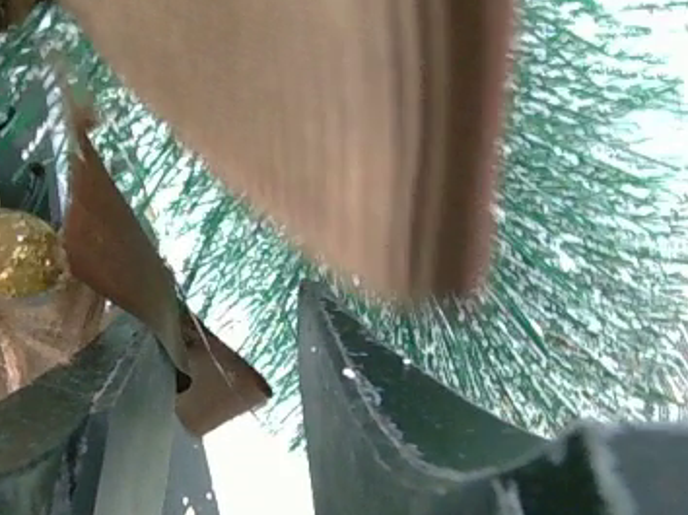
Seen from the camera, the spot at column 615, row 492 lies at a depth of 3.4 cm.
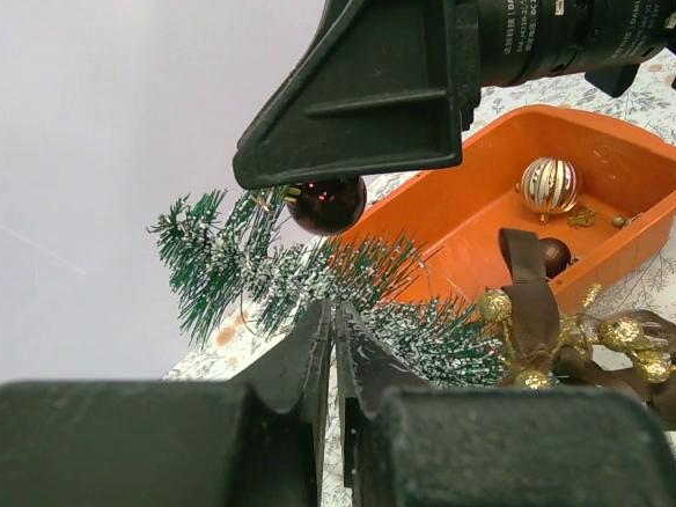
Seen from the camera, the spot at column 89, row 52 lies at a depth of 56.3 cm.
